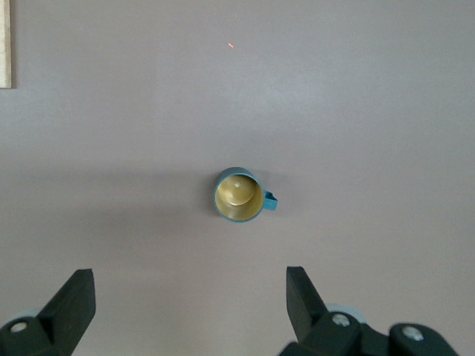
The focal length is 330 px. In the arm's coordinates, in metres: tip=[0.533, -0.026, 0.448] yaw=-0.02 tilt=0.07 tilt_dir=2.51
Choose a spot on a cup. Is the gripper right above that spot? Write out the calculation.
Cup: at (240, 197)
Where the gripper would land: (217, 167)
Offset right in the picture ≈ 0.042 m
Offset up in the picture ≈ -0.053 m
Picture right, in the arm's axes = (cos(yaw), sin(yaw)) = (cos(-0.02), sin(-0.02)) = (1.000, -0.020)
Picture up, in the arm's axes = (-sin(yaw), cos(yaw)) = (0.020, 1.000)
Move = offset right × picture right + offset up × picture up = 0.042 × (1.000, -0.020) + (-0.053) × (0.020, 1.000) = (0.041, -0.054) m
New position = tip + move = (0.533, -0.026) + (0.041, -0.054) = (0.574, -0.080) m
Length of the move = √(0.041² + (-0.054)²) = 0.068 m
Lined up (within 0.02 m)? 0.068 ≥ 0.02, so no
